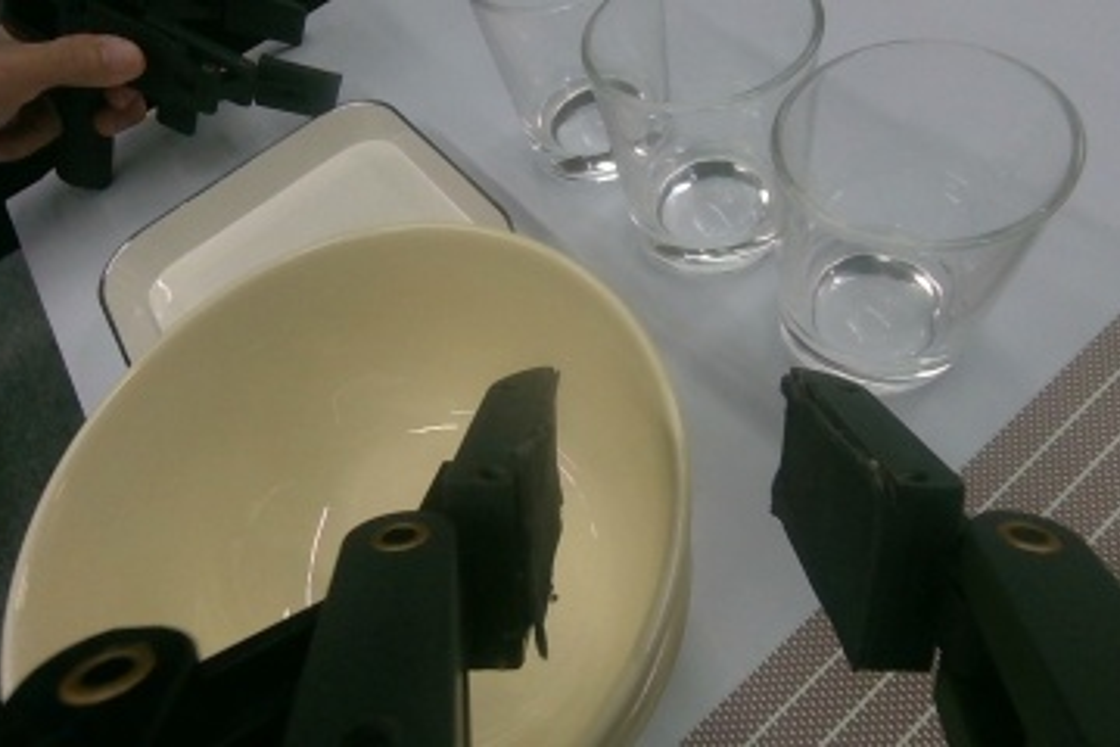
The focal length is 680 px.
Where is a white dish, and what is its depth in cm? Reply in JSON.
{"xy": [356, 175], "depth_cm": 31.8}
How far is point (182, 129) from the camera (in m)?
0.342
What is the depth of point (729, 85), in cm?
26.2
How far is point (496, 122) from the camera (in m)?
0.329
